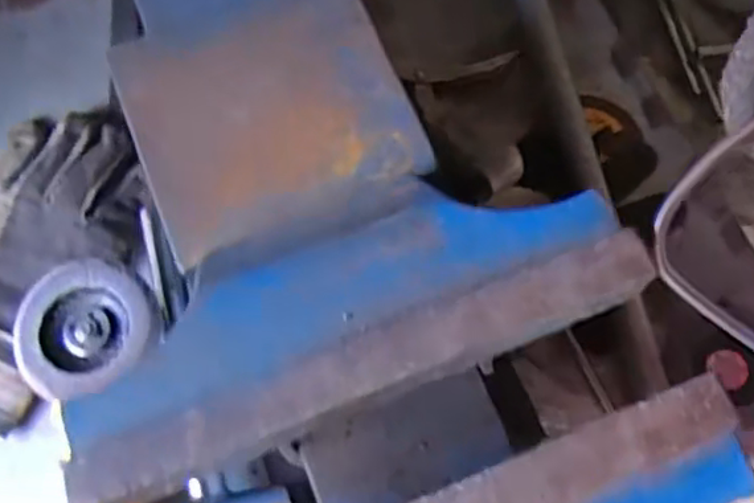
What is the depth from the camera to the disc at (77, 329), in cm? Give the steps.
Edges: (19, 372), (140, 282)
Real size parallel to the image plane ≈ 9.6 cm
Apparent size = √((140 - 19)² + (372 - 282)²) = 151 px
Focal length ≈ 790 px
Depth = focal length · real size / apparent size = 790 · 9.6 / 151 = 50.2 cm
